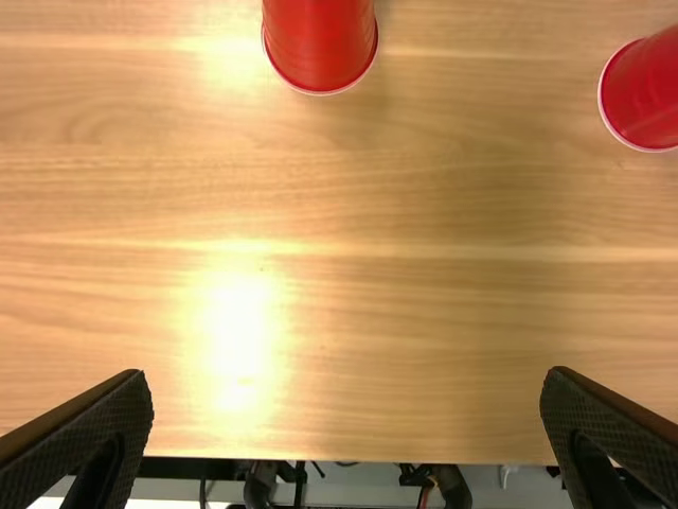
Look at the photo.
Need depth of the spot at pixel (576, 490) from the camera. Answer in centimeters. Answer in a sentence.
The range from the camera to the spot at pixel (576, 490) is 7.1 cm.

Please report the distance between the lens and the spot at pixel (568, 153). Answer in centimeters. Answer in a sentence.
From the viewpoint of this photo, the spot at pixel (568, 153) is 34.4 cm away.

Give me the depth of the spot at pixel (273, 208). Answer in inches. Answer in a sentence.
From where the picture was taken, the spot at pixel (273, 208) is about 13.4 in away.

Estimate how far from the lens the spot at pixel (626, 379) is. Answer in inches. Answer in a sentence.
The spot at pixel (626, 379) sits 13.8 in from the camera.

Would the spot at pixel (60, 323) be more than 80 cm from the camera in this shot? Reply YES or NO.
NO.

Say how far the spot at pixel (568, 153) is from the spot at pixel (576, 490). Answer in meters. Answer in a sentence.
The 3D distance between the spot at pixel (568, 153) and the spot at pixel (576, 490) comes to 0.334 m.

